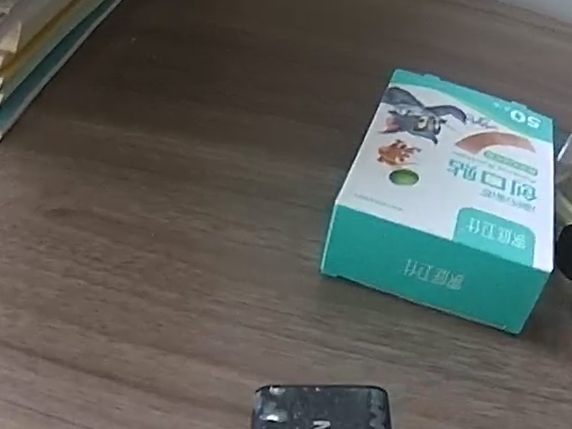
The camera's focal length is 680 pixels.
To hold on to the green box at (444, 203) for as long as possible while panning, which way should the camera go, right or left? Right.
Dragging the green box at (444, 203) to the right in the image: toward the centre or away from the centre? Away from the centre.
